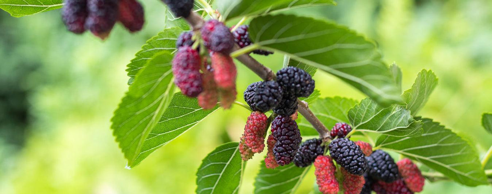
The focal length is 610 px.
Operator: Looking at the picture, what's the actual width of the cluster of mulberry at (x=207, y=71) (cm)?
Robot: That'd be about 2.7cm.
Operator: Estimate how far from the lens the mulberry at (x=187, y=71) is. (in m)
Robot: I'd say 0.272m.
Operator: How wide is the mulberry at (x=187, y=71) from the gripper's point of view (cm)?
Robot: Probably around 1.2cm.
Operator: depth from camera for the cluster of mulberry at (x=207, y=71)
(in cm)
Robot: Maybe 28.9cm.
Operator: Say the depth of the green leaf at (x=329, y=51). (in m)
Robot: I'd say 0.277m.
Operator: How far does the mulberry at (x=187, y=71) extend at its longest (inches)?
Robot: I make the mulberry at (x=187, y=71) about 0.9in.
